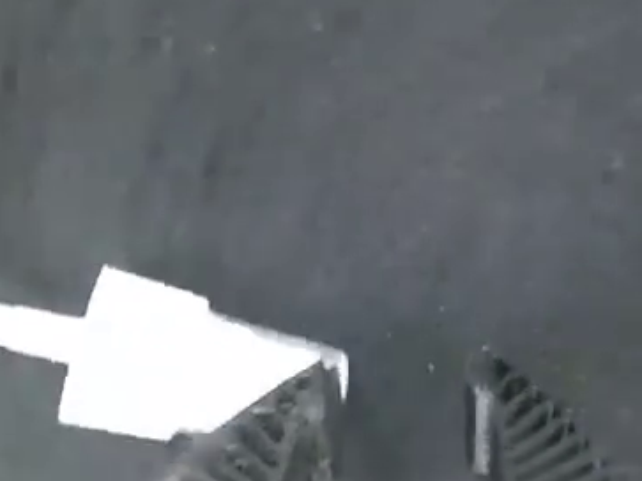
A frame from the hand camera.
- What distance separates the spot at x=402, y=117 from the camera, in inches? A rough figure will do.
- roughly 6 inches
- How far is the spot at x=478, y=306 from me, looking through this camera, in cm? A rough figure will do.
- roughly 15 centimetres
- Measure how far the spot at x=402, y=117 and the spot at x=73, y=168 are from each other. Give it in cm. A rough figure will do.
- roughly 6 centimetres
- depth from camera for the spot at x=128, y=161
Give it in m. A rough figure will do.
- roughly 0.14 metres
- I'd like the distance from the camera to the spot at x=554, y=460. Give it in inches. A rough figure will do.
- roughly 4 inches
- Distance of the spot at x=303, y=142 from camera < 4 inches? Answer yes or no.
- no
